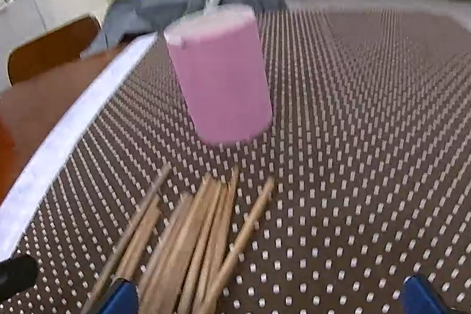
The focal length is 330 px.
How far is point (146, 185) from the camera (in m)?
0.296
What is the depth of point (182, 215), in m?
0.262
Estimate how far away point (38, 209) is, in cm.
29.9
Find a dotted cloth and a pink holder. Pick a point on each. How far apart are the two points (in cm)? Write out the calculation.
Dotted cloth: pixel (402, 177), depth: about 25.8 cm
Pink holder: pixel (220, 76), depth: about 27.1 cm
Difference in the image plane: about 17.5 cm
Depth difference = 27.1 - 25.8 = 1.3 cm
Straight-line distance = sqrt(difference in the image plane^2 + depth difference^2) = sqrt(17.5^2 + 1.3^2) = 17.5 cm
